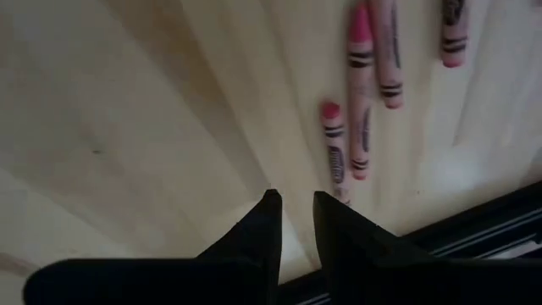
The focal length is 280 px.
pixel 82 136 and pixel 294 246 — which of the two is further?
pixel 294 246

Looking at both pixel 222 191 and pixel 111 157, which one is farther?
pixel 222 191

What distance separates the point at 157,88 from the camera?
104 mm

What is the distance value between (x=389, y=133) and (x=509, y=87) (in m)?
0.072

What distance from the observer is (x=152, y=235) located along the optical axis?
157 millimetres

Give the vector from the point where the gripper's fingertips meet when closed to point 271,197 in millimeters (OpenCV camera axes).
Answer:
(-11, -3, -11)

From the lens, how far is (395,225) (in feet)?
0.718

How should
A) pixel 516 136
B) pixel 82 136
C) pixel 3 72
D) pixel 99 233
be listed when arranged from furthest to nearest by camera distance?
pixel 516 136, pixel 99 233, pixel 82 136, pixel 3 72

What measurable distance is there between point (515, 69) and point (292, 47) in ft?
0.409

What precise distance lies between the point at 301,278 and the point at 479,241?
0.515ft

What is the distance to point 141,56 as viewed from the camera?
9.6 cm

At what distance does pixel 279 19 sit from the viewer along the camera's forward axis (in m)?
0.100

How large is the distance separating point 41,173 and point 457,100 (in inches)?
7.95

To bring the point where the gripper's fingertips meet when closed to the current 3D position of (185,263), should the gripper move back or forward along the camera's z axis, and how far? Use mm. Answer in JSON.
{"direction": "back", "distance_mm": 74}

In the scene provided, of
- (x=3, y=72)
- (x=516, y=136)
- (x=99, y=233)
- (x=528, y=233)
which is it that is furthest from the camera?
(x=528, y=233)

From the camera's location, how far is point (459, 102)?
0.149 metres

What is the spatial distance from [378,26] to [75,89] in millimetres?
115

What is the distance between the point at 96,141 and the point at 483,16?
17.2 centimetres

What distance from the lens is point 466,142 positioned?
0.568ft

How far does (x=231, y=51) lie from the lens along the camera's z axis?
10.3 centimetres

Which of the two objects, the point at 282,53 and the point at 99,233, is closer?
the point at 282,53

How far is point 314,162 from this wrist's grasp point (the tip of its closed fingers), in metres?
0.045

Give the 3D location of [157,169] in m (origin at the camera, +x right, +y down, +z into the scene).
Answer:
(-0.054, 0.008, 0.128)

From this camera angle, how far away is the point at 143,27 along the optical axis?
0.091m

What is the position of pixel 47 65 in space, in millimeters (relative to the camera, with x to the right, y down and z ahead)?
(-75, -29, 91)

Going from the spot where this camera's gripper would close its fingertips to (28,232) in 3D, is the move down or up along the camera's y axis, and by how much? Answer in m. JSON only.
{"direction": "down", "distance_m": 0.020}

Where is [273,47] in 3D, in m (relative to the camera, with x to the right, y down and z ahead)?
(0.000, -0.040, 0.106)
